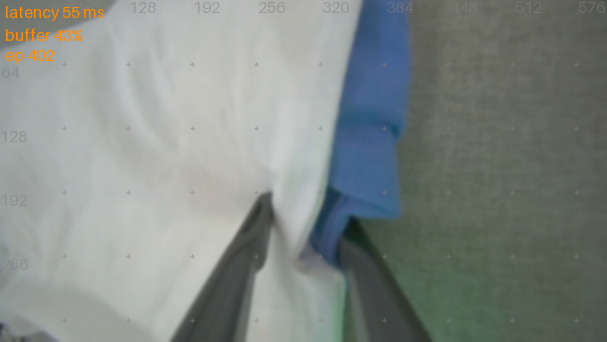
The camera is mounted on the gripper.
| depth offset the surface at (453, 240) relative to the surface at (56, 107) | -0.081 metres |
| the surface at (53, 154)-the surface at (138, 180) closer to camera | The surface at (138, 180) |
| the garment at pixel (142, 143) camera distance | 0.138 metres |
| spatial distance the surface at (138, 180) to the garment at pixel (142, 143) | 0.022 metres |
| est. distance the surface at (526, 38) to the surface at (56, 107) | 0.270 metres |
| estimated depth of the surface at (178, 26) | 0.130 metres |
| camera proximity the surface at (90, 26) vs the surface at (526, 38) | The surface at (526, 38) |
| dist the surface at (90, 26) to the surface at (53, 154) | 0.096 metres |
